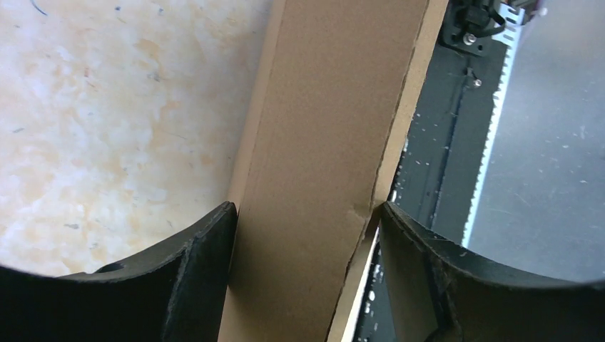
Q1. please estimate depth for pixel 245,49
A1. 30.1 cm.

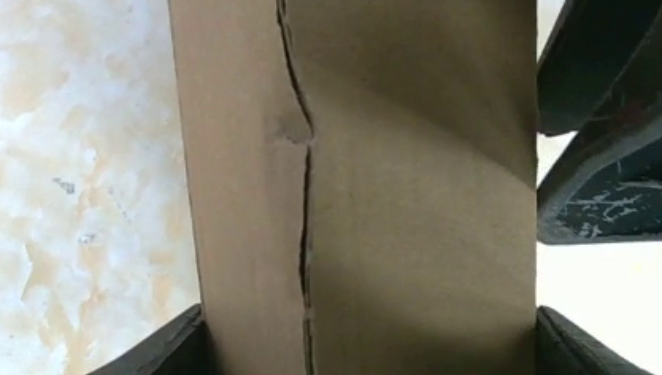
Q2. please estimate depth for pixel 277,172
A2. 12.4 cm.

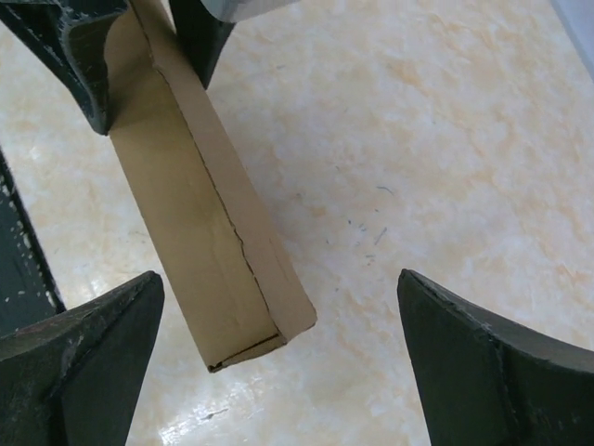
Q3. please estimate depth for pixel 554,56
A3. 53.8 cm.

